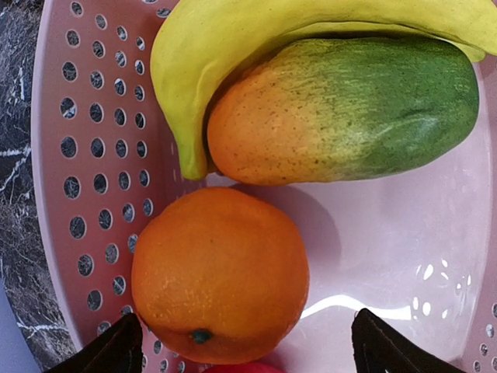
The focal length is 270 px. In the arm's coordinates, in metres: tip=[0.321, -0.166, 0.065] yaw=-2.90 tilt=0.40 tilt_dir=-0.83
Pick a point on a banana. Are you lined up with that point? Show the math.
Banana: at (233, 40)
Spot straight below the gripper: (248, 328)
Gap right in the picture ≈ -0.001 m
Gap up in the picture ≈ 0.101 m
Picture right, in the arm's axes = (cos(yaw), sin(yaw)) = (cos(-2.90), sin(-2.90)) = (-0.971, -0.239)
Picture up, in the arm's axes = (-sin(yaw), cos(yaw)) = (0.239, -0.971)
Move = gap right * picture right + gap up * picture up = -0.001 * (-0.971, -0.239) + 0.101 * (0.239, -0.971) = (0.025, -0.098) m
New position = tip + move = (0.321, -0.166) + (0.025, -0.098) = (0.346, -0.264) m
Length of the move = sqrt(0.025^2 + (-0.098)^2) = 0.101 m
Lined up (within 0.02 m)? 0.101 >= 0.02, so no
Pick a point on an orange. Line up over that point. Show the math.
Orange: at (219, 277)
Spot straight below the gripper: (248, 328)
Gap right in the picture ≈ -0.006 m
Gap up in the picture ≈ 0.027 m
Picture right, in the arm's axes = (cos(yaw), sin(yaw)) = (cos(-2.90), sin(-2.90)) = (-0.971, -0.239)
Picture up, in the arm's axes = (-sin(yaw), cos(yaw)) = (0.239, -0.971)
Move = gap right * picture right + gap up * picture up = -0.006 * (-0.971, -0.239) + 0.027 * (0.239, -0.971) = (0.012, -0.025) m
New position = tip + move = (0.321, -0.166) + (0.012, -0.025) = (0.333, -0.191) m
Length of the move = sqrt(0.012^2 + (-0.025)^2) = 0.028 m
Already lined up (within 0.02 m)? 0.028 >= 0.02, so no
